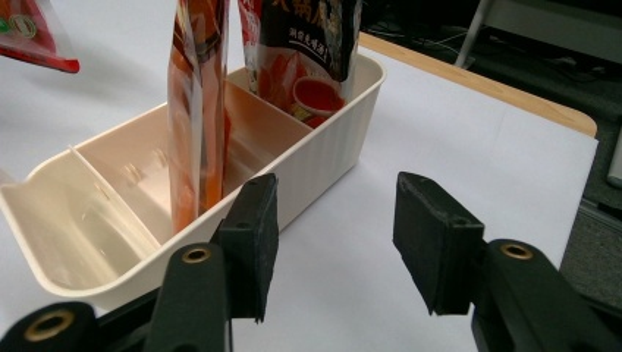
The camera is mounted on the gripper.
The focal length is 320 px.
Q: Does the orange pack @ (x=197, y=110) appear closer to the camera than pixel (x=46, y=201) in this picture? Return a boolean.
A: true
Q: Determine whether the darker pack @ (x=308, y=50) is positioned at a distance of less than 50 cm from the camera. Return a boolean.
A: true
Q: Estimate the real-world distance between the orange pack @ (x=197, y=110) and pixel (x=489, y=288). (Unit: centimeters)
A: Straight line: 12.2 cm.
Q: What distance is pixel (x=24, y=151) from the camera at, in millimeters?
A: 295 mm from the camera.
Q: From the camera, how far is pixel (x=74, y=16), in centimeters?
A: Close to 47.8 cm.
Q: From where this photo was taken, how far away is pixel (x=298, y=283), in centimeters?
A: It's roughly 21.9 cm from the lens.
